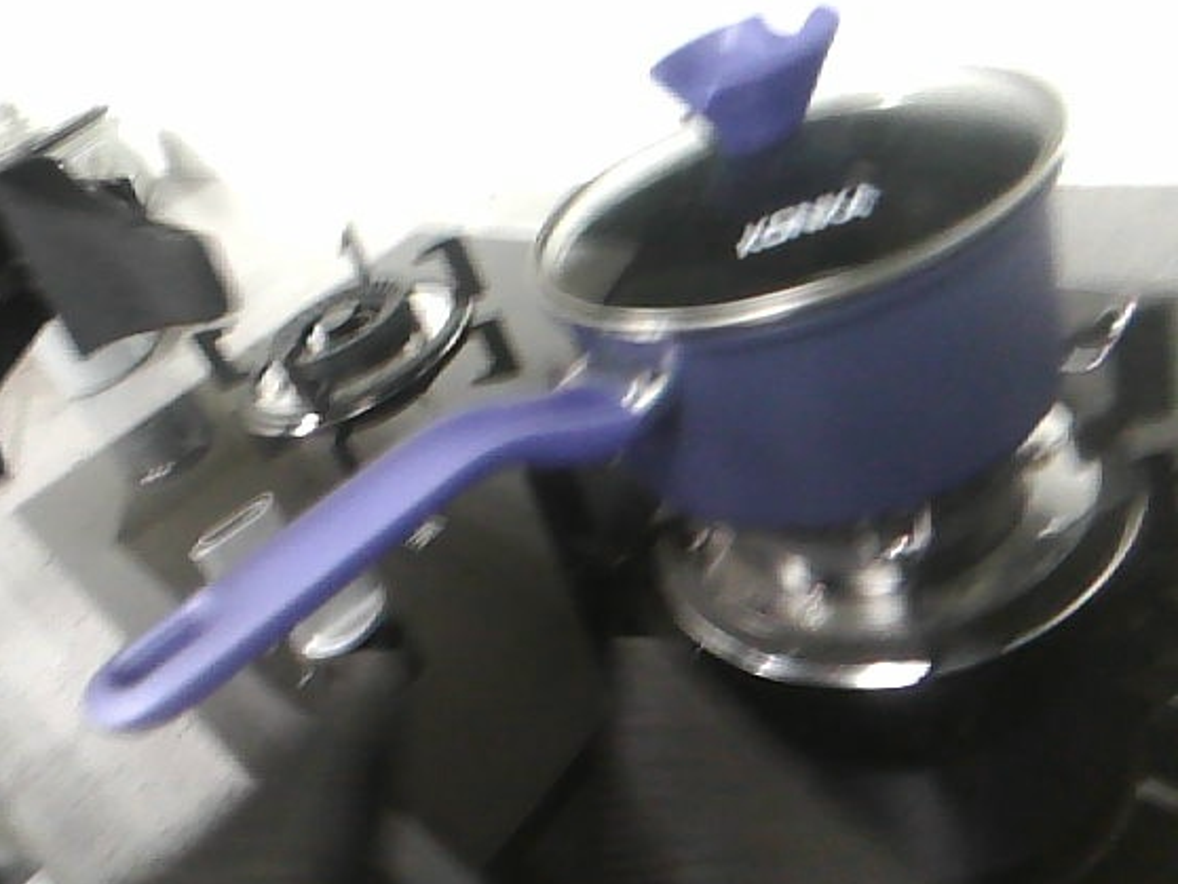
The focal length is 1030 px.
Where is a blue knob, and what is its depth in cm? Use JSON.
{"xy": [750, 72], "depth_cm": 27.3}
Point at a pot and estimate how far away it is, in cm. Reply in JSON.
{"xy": [862, 359], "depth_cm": 26.6}
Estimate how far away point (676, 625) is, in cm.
40.8
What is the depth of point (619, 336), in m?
0.290
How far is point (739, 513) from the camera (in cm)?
31.1
